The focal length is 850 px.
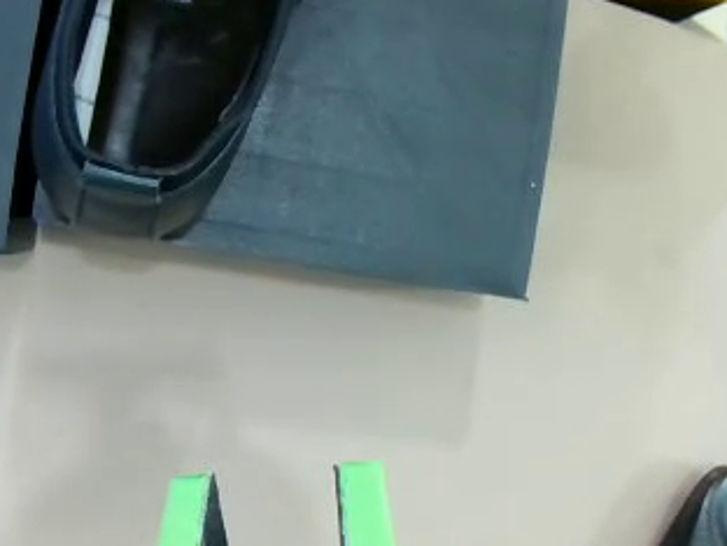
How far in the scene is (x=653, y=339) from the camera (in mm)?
451

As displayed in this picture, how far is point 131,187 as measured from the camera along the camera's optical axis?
9.25 inches

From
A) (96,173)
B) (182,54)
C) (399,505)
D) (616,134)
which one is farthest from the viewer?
(616,134)

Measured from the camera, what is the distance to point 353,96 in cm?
34.6

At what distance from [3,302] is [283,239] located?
0.137 m

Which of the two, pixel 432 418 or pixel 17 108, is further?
pixel 432 418

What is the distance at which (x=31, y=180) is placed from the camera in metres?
0.328

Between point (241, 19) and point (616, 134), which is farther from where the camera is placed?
point (616, 134)

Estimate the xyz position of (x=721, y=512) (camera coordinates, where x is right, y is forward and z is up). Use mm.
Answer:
(190, 408, -123)

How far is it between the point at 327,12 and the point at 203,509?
259mm

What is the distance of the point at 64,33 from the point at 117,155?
52mm

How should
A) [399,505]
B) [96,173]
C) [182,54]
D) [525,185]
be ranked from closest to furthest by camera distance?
1. [96,173]
2. [182,54]
3. [525,185]
4. [399,505]

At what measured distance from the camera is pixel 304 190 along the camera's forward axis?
1.122ft

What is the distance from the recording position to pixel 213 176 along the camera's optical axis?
0.264 metres

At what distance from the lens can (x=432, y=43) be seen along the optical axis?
35.3 centimetres

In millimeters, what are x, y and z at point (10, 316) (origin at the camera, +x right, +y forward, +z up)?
(-161, 363, -20)

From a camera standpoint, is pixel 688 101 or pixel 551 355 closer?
pixel 551 355

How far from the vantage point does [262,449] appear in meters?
0.383

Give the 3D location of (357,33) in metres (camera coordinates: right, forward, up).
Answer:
(-0.001, 0.346, 0.100)

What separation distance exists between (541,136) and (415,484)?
0.173 metres

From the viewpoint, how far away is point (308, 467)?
38.7cm

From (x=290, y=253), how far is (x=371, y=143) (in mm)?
57

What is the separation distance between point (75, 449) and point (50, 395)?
1.07 inches
